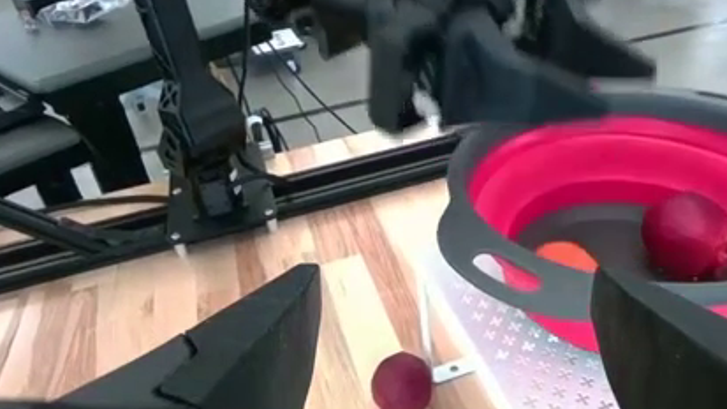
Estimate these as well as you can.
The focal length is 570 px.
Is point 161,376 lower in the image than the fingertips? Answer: Yes.
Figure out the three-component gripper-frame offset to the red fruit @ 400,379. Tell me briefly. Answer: Head 13 mm left, 227 mm down and 252 mm forward.
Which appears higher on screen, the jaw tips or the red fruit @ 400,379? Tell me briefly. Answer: The jaw tips are higher in the image.
